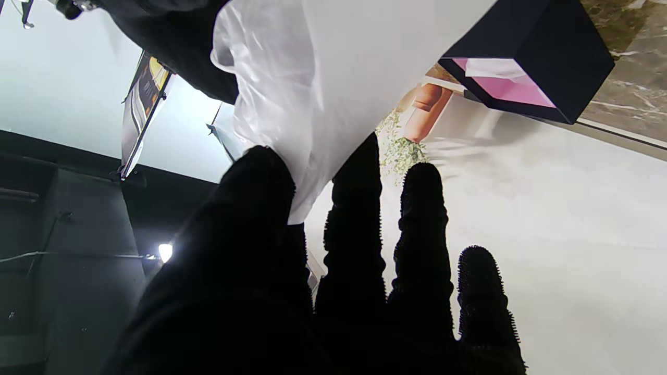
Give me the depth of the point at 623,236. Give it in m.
Somewhere near 0.446 metres.
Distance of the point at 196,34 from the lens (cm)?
I'd say 14.9 centimetres.
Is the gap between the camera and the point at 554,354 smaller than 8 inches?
nope
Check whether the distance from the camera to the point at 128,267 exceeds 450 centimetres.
nope
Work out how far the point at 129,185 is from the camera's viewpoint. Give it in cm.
I'd estimate 280.9 centimetres.
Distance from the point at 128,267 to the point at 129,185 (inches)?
Best guess: 38.1 inches.
